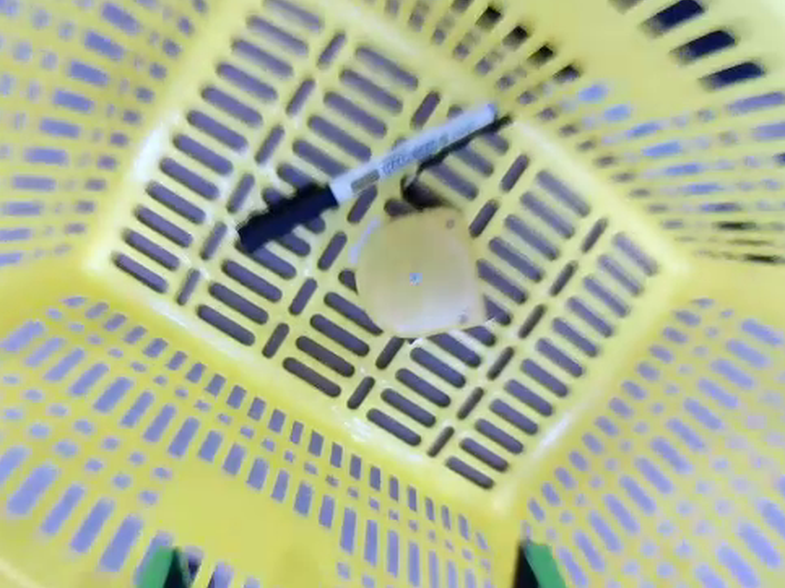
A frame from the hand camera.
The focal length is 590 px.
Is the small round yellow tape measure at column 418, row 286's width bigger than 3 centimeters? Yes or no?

Yes.

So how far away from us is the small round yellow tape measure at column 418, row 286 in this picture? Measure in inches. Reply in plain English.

The small round yellow tape measure at column 418, row 286 appears at a camera distance of 10.7 inches.

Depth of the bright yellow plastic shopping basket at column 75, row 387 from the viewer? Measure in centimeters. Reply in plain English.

The bright yellow plastic shopping basket at column 75, row 387 appears at a camera distance of 22.3 centimeters.

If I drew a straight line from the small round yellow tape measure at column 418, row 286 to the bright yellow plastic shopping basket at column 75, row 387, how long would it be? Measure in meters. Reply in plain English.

As the crow flies, the small round yellow tape measure at column 418, row 286 to the bright yellow plastic shopping basket at column 75, row 387 is 0.159 meters.

